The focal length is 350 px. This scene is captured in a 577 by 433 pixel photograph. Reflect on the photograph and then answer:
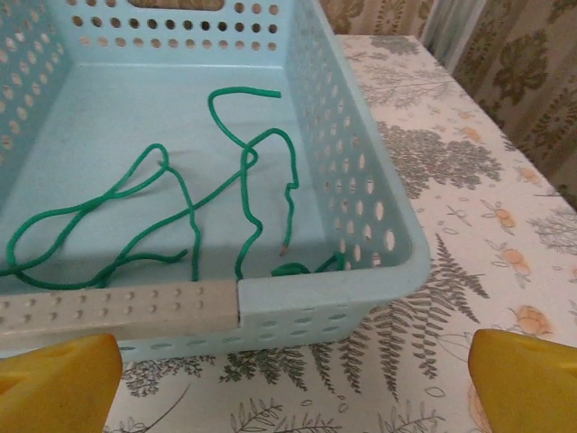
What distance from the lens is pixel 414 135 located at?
0.980 ft

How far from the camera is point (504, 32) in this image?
37.6 cm

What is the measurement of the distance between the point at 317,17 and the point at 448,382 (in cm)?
23.0

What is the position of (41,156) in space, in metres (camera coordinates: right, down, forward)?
(-0.169, -0.040, 0.236)

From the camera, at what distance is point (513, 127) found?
37.4 centimetres

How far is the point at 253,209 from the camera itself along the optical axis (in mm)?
226

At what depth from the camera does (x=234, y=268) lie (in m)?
0.198

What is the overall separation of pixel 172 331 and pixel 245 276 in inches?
3.73

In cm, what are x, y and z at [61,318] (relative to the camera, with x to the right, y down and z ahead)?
(-6.1, 2.7, 9.2)

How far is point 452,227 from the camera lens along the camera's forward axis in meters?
0.236

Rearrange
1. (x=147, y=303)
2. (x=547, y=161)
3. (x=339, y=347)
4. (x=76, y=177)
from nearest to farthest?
(x=147, y=303)
(x=339, y=347)
(x=76, y=177)
(x=547, y=161)

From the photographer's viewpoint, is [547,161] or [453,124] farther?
[547,161]

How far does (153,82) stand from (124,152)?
8.9cm

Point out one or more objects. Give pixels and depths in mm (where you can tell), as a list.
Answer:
- green cable [181, 212]
- light blue basket [361, 172]: 162 mm
- beige grip strip [118, 308]: 96 mm

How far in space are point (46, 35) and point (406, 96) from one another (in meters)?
0.306

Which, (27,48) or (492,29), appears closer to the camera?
(27,48)

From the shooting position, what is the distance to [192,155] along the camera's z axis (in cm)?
25.2

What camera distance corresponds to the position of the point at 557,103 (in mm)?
326
